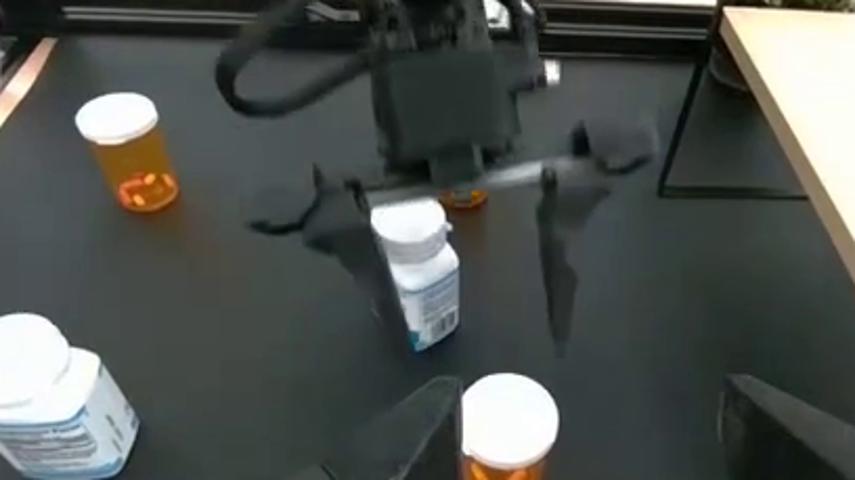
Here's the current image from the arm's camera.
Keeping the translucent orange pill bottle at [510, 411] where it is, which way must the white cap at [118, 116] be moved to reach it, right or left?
Right.
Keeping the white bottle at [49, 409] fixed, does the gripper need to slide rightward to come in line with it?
No.
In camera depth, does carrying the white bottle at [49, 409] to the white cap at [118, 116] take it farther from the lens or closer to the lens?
Farther.
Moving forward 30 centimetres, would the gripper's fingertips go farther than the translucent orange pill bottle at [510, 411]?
Yes.
